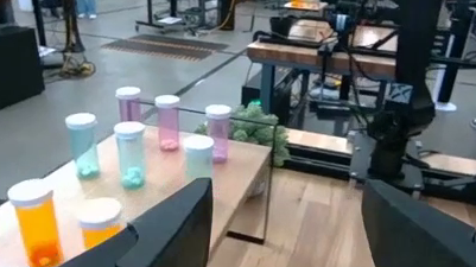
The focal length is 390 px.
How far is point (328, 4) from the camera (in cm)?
215.7
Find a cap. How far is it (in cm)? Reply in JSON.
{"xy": [80, 121], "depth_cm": 37.3}
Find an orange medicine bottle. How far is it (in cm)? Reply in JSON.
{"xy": [29, 195], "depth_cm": 25.5}
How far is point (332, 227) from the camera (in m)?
0.574
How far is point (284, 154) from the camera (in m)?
0.614
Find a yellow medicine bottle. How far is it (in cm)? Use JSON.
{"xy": [100, 221], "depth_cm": 23.8}
